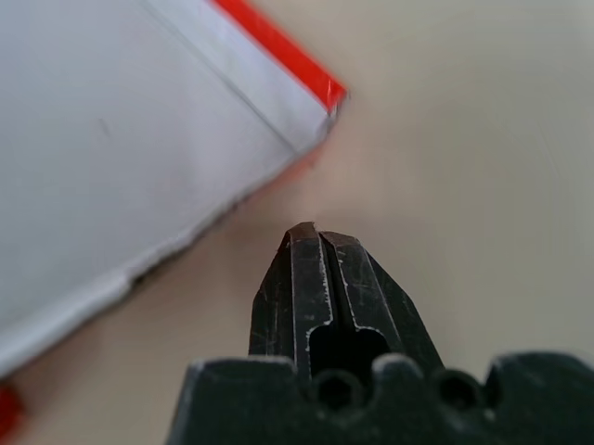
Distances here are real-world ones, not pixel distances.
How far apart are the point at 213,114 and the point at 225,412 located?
90 mm

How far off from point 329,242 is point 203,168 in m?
0.05

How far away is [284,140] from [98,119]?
2.34 inches

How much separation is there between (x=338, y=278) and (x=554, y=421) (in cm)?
3.8

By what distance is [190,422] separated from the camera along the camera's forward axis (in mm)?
48

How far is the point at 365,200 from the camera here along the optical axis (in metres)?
0.11

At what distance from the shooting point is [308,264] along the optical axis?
0.07 metres

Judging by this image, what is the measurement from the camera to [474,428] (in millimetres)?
50

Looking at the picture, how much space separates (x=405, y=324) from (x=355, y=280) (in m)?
0.01

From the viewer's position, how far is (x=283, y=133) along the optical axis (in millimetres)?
113

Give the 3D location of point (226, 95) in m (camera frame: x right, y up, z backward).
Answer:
(-0.021, 0.040, -0.116)

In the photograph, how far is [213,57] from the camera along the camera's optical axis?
117 millimetres

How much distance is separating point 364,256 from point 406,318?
16mm

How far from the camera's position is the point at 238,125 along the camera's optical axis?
0.11 m

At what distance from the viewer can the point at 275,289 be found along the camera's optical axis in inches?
2.78

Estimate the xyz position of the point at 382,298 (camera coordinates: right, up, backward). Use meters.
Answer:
(0.017, -0.014, -0.068)

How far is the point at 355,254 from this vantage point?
77mm

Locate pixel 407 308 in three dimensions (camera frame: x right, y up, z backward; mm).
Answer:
(21, -16, -67)
